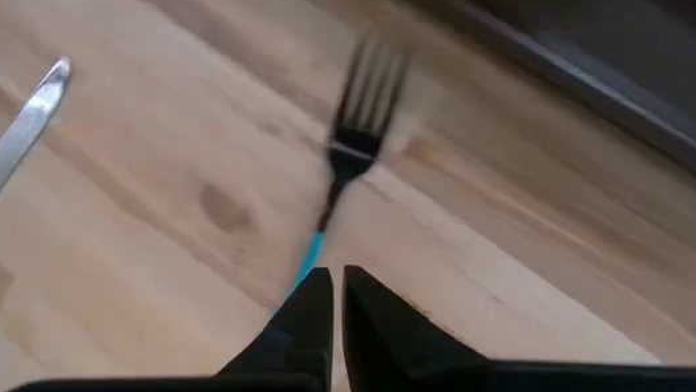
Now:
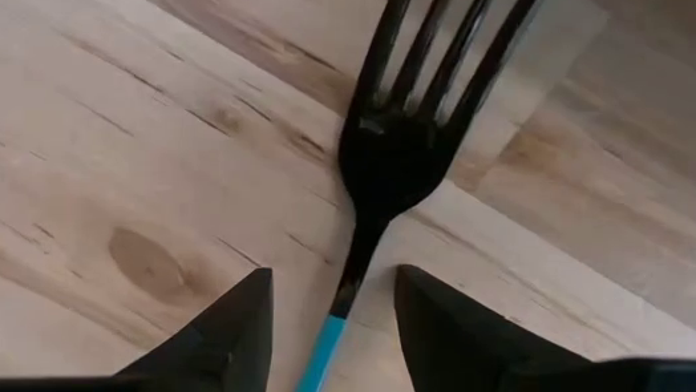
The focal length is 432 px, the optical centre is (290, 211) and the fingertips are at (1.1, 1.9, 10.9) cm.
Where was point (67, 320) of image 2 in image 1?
[163, 244]
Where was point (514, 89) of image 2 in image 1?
[407, 118]
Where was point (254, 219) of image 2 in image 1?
[282, 182]
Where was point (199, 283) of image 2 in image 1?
[248, 220]
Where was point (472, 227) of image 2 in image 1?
[392, 189]
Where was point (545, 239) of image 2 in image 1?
[430, 198]
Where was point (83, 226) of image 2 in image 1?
[185, 182]
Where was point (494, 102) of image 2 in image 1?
[397, 125]
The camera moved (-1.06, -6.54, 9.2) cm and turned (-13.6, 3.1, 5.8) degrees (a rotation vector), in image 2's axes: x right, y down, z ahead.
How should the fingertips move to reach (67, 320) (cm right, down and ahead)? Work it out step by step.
Match in image 1: (163, 244)
Lens distortion: small
Without the rotation = (163, 244) rotated by (13.6, -3.1, -5.8) degrees = (135, 155)
Disparity in y = 155 - 320 = -165 px
Pixels from centre = 155 - 211 = -56 px
Depth = (focal length · move down - pixels from centre · move ahead) / disparity = (432 · (-6.54) - (-56) · 9.2) / (-165) = (-2825.28 - (-515.2)) / (-165) = -2310.08 / (-165) = 14.0 cm
Right of the camera = (x - centre x) · depth / focal length = (67 - 290) · 14.0 / 432 = -7.2 cm
Down from the camera = (y - centre y) · depth / focal length = (320 - 211) · 14.0 / 432 = 3.5 cm
Offset = (right, down, depth) - fingertips = (-7.2, 3.5, 14.0) - (1.1, 1.9, 10.9) = (-8.3, 1.6, 3.1) cm
Between the fingers? no
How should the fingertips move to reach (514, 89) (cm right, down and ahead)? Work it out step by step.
Match in image 1: (407, 118)
Lens distortion: small
Without the rotation = (407, 118) rotated by (13.6, -3.1, -5.8) degrees = (375, -7)
Disparity in x = 375 - 514 = -139 px
Pixels from centre = 375 - 290 = 85 px
Depth = (focal length · move right - pixels from centre · move ahead) / disparity = (432 · (-1.06) - 85 · 9.2) / (-139) = (-457.92 - 782) / (-139) = -1239.92 / (-139) = 8.9 cm
Right of the camera = (x - centre x) · depth / focal length = (514 - 290) · 8.9 / 432 = 4.6 cm
Down from the camera = (y - centre y) · depth / focal length = (89 - 211) · 8.9 / 432 = -2.5 cm
Offset = (right, down, depth) - fingertips = (4.6, -2.5, 8.9) - (1.1, 1.9, 10.9) = (3.5, -4.4, -2.0) cm
Between the fingers? no
